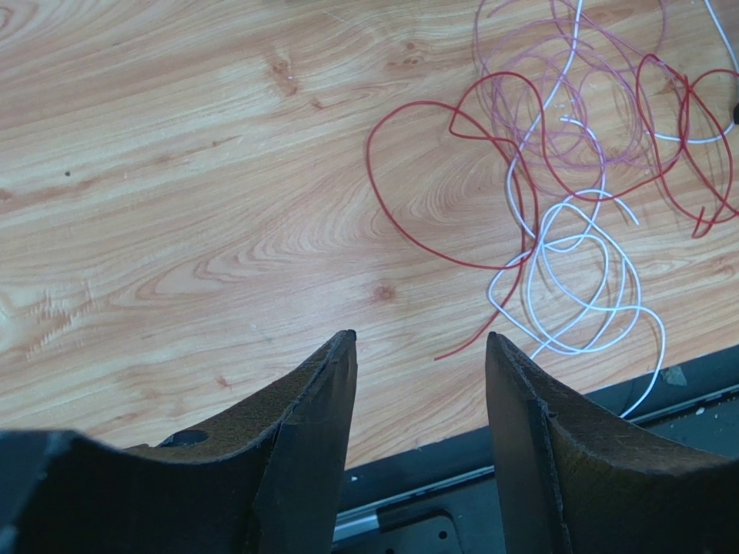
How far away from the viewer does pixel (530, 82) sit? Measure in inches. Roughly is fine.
14 in
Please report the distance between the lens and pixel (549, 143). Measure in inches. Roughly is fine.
14 in
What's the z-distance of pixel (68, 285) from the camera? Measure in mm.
371 mm
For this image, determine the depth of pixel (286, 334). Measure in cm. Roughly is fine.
37 cm
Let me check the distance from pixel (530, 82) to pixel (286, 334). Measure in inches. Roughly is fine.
10 in
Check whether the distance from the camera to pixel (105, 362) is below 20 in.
yes
